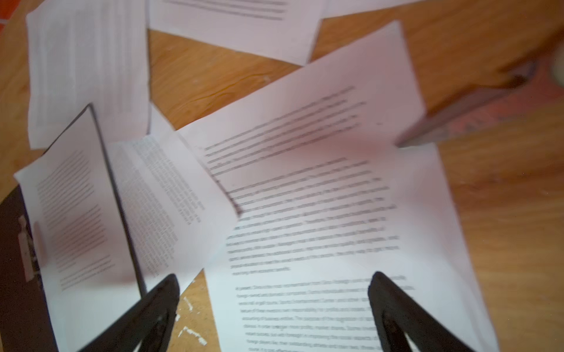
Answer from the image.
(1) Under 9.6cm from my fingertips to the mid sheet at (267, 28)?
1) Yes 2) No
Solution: 2
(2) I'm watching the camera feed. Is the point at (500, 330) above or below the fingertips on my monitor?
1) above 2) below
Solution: 2
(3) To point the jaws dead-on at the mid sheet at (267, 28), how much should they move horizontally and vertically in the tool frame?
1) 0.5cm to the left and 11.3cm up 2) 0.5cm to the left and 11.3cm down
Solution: 1
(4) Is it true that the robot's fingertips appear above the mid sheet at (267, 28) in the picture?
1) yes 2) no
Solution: 2
